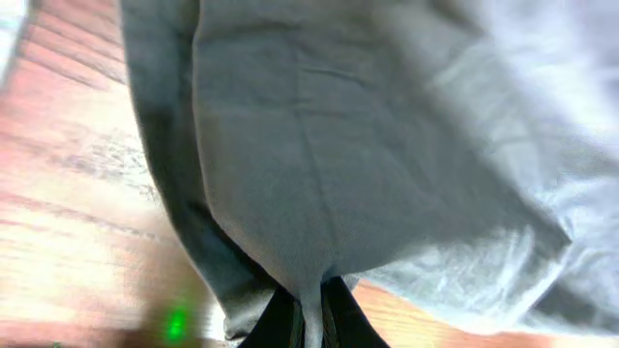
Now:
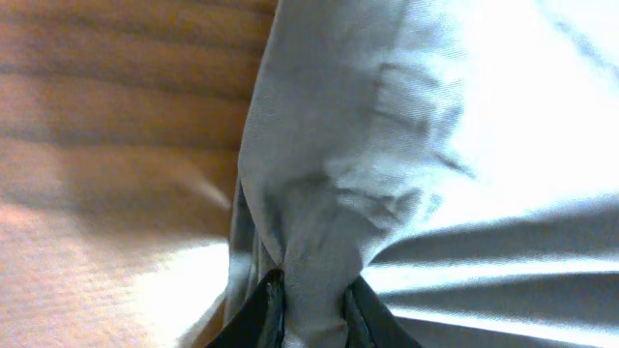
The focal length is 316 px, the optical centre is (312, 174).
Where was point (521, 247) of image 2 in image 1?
out of view
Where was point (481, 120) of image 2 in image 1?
out of view
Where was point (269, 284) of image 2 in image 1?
on the gripper
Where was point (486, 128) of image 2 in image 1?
out of view
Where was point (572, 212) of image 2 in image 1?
out of view
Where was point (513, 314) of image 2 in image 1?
out of view
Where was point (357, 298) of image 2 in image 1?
on the gripper
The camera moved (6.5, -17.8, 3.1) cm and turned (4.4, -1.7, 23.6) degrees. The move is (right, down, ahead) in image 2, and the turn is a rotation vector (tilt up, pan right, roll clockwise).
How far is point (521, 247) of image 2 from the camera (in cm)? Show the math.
Match in image 1: out of view, so can't triangulate
Estimated depth ≈ 12.2 cm
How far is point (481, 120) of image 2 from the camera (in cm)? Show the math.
Match in image 1: out of view, so can't triangulate
Estimated depth ≈ 10.7 cm
